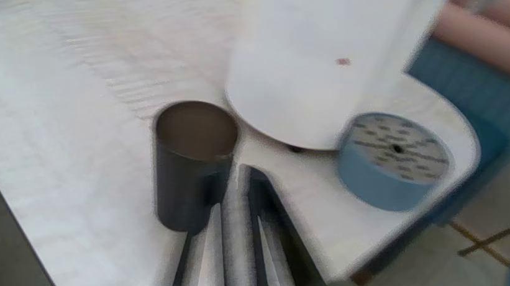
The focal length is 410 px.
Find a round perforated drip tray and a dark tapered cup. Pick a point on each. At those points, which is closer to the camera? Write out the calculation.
Round perforated drip tray: at (389, 160), depth ≈ 46.0 cm
Dark tapered cup: at (191, 164), depth ≈ 33.7 cm
Compare the depths: 33.7 < 46.0
Closer: dark tapered cup
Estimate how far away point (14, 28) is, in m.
0.65
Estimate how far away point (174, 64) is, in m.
0.63
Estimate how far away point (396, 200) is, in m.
0.46
